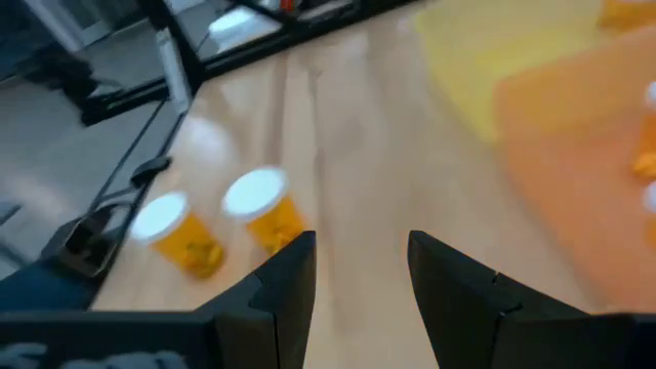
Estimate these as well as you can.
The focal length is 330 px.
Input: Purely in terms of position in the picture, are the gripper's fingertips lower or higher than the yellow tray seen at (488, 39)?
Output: Lower.
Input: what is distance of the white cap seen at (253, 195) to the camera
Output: Approximately 23.1 centimetres.
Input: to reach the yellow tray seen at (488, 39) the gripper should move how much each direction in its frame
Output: Right by 17.3 centimetres, up by 8.1 centimetres and forward by 32.2 centimetres.
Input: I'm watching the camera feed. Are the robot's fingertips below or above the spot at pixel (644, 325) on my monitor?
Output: Above.
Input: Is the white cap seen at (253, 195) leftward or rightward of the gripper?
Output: Left.
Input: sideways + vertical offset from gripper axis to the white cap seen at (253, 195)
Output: Left by 6.4 centimetres and down by 3.1 centimetres.
